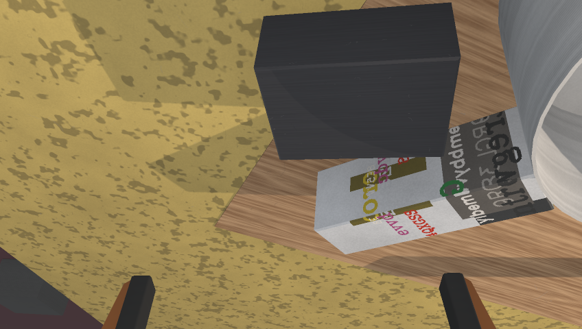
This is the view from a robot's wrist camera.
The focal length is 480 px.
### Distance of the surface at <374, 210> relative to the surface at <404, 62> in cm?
~8.2 cm

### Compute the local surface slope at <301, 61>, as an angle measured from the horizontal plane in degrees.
~90°

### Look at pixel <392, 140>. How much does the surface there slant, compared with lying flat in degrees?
~0°

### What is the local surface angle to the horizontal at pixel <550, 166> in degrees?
~89°

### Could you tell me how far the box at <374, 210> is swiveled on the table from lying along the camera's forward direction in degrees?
~51°

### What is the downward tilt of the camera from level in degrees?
~36°

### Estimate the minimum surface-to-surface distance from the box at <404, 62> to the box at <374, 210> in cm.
~1.7 cm

